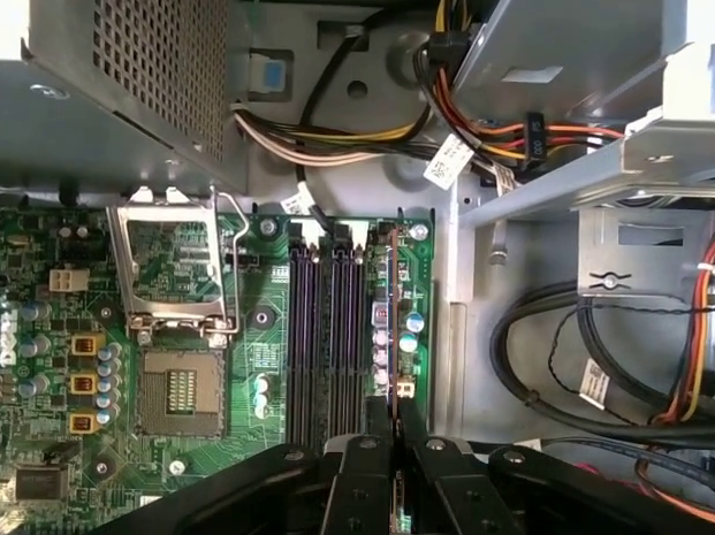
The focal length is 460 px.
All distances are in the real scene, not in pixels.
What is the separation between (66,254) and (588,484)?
230 mm

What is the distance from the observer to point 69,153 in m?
0.141

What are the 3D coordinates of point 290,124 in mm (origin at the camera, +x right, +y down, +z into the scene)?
(-31, -66, 210)

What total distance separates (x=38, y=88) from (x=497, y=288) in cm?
20.4

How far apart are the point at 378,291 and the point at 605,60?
0.418ft

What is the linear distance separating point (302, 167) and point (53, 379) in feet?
0.518

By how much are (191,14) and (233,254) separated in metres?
0.099

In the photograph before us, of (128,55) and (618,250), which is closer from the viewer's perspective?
(128,55)

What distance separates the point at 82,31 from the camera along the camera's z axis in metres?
0.090

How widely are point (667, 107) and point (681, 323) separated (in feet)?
0.673

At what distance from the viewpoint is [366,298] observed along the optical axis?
215 mm

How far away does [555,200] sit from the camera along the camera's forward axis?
0.133m

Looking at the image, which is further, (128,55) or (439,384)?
(439,384)

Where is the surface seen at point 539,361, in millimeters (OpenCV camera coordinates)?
(95, 49, 235)

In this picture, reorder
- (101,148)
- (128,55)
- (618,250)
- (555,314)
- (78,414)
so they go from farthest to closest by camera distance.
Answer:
1. (555,314)
2. (78,414)
3. (618,250)
4. (101,148)
5. (128,55)

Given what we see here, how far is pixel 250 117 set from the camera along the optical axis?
20.4 cm

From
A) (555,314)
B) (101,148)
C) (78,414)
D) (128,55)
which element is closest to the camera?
(128,55)

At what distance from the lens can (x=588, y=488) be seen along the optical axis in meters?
0.090

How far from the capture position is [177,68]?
0.140 meters

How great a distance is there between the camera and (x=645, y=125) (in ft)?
0.262

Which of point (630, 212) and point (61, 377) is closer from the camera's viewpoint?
point (630, 212)

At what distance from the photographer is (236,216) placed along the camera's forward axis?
8.56 inches

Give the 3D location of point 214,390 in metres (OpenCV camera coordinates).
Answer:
(-0.068, 0.059, 0.216)
